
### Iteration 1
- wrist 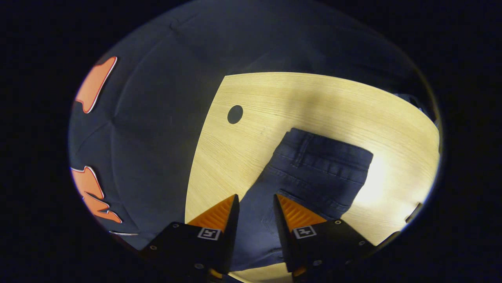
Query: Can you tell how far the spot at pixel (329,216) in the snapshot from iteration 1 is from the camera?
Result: 140 mm
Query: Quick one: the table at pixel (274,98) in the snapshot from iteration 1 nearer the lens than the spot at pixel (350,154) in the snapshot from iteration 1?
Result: No

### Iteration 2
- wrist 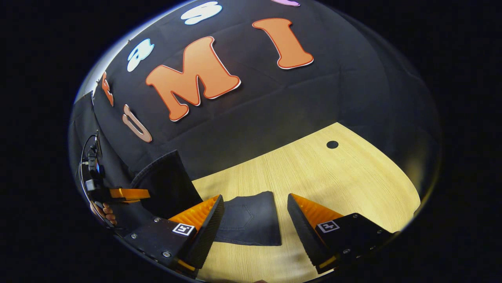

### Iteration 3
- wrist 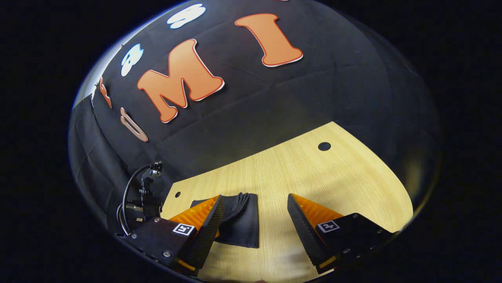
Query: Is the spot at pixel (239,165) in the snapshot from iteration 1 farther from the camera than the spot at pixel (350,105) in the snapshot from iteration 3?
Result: No
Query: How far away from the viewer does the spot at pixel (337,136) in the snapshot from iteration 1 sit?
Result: 172 mm
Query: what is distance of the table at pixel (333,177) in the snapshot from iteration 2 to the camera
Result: 355 mm
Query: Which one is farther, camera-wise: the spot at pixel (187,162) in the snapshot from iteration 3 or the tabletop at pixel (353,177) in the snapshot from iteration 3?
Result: The spot at pixel (187,162) in the snapshot from iteration 3
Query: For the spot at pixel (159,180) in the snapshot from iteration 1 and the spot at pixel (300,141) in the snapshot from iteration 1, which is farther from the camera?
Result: The spot at pixel (159,180) in the snapshot from iteration 1
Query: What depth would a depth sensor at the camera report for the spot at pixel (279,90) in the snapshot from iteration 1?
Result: 255 mm
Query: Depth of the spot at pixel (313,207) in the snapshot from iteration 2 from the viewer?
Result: 101 mm
